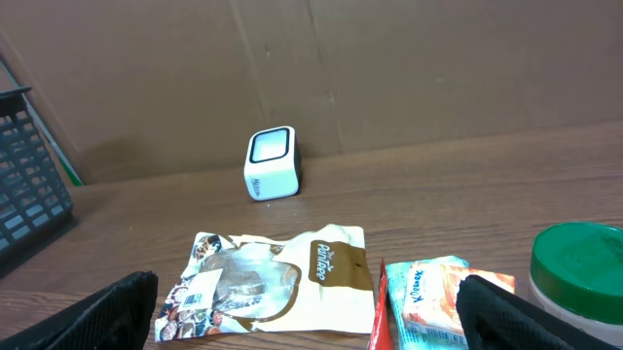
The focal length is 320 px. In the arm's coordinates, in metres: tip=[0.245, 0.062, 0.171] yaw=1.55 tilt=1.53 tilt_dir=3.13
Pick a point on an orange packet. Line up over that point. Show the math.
Orange packet: at (433, 280)
Where the gripper would land: below the picture
Error right in the picture ~ 0.067 m
Error up in the picture ~ 0.112 m
Picture right, in the arm's axes = (cos(yaw), sin(yaw)) = (cos(1.55), sin(1.55)) = (0.021, 1.000)
Picture up, in the arm's axes = (-sin(yaw), cos(yaw)) = (-1.000, 0.021)
Move = error right * picture right + error up * picture up = 0.067 * (0.021, 1.000) + 0.112 * (-1.000, 0.021) = (-0.111, 0.069) m
Target = tip + move = (0.245, 0.062) + (-0.111, 0.069) = (0.134, 0.131) m
Length of the move = sqrt((-0.111)**2 + 0.069**2) = 0.131 m
Already lined up (within 0.02 m)? 0.131 >= 0.02, so no
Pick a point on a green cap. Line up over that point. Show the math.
Green cap: at (576, 265)
Where the gripper would land: below the picture
Error right in the picture ~ 0.144 m
Error up in the picture ~ 0.078 m
Picture right, in the arm's axes = (cos(yaw), sin(yaw)) = (cos(1.55), sin(1.55)) = (0.021, 1.000)
Picture up, in the arm's axes = (-sin(yaw), cos(yaw)) = (-1.000, 0.021)
Move = error right * picture right + error up * picture up = 0.144 * (0.021, 1.000) + 0.078 * (-1.000, 0.021) = (-0.075, 0.146) m
Target = tip + move = (0.245, 0.062) + (-0.075, 0.146) = (0.170, 0.208) m
Length of the move = sqrt((-0.075)**2 + 0.146**2) = 0.164 m
Already lined up (within 0.02 m)? 0.164 >= 0.02, so no
